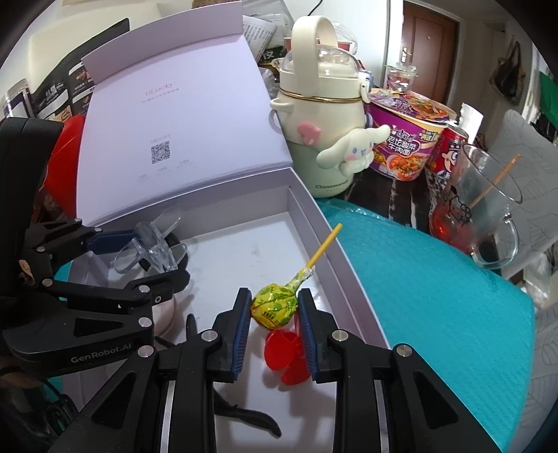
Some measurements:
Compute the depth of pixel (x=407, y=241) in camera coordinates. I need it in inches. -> Roughly 7.1 inches
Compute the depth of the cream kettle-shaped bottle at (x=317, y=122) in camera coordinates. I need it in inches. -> Roughly 6.3 inches
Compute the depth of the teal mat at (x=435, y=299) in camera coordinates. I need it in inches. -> Roughly 5.7 inches
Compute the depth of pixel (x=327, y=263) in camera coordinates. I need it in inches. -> Roughly 5.7 inches
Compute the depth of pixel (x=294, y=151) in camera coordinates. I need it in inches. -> Roughly 7.3 inches
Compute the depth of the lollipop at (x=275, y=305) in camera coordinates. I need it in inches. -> Roughly 4.3 inches
